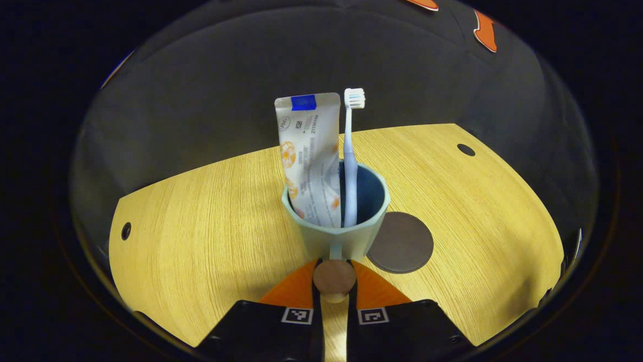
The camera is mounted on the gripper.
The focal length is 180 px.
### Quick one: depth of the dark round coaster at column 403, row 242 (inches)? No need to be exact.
It's about 9 in away.

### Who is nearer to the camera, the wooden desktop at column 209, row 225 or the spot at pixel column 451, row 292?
The spot at pixel column 451, row 292, it seems.

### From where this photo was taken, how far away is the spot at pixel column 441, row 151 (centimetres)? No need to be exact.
It's roughly 40 cm from the lens.

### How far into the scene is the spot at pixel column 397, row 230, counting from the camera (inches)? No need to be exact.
Close to 10 in.

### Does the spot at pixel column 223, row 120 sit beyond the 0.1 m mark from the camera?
Yes.

